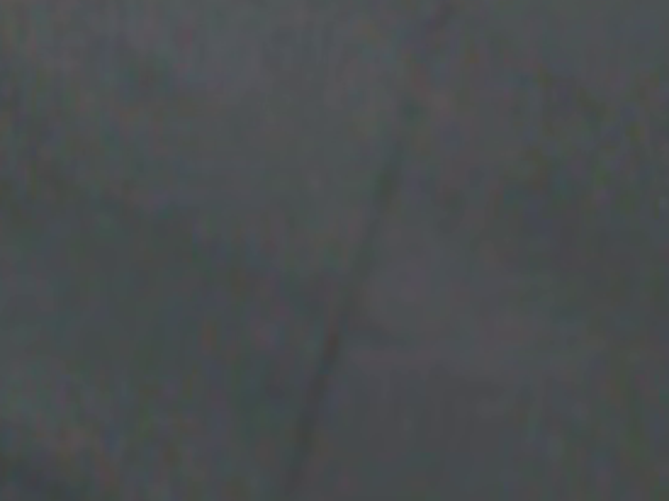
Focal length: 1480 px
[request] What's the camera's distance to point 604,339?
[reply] 37.8 cm
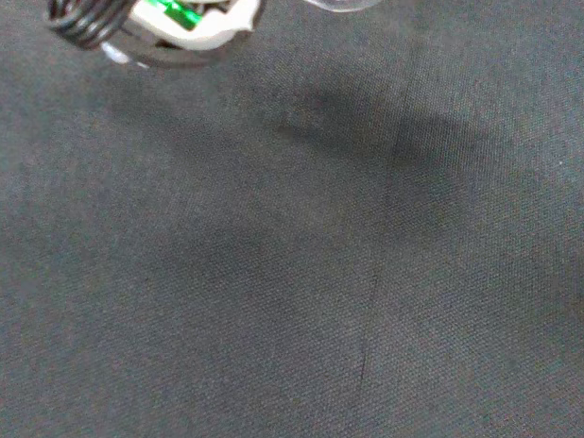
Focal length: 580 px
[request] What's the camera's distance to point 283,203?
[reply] 14.8 cm
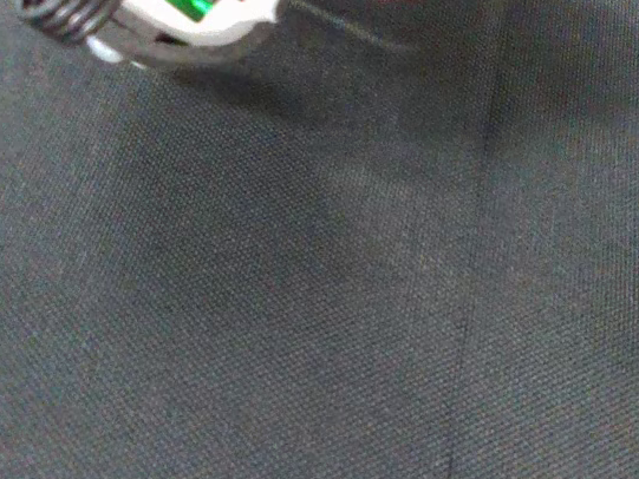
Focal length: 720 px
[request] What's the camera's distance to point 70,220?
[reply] 11.6 cm
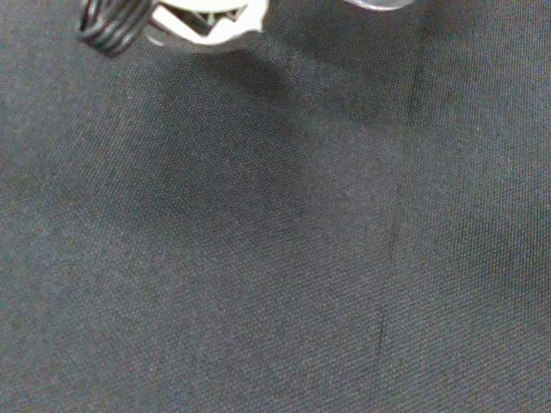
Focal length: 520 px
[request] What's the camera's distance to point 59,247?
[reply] 10.6 cm
